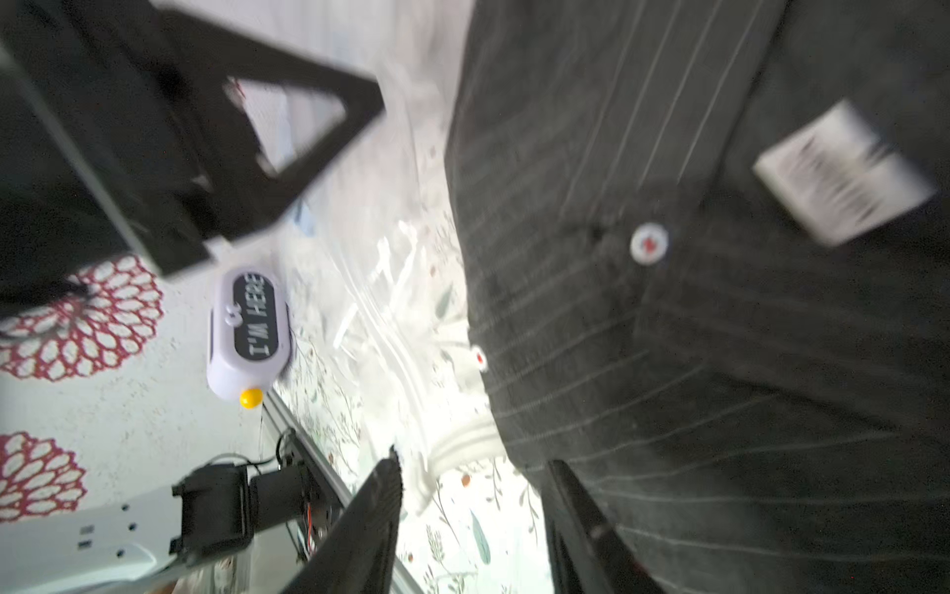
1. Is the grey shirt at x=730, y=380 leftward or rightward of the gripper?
right
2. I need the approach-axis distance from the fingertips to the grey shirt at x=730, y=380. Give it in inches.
0.7
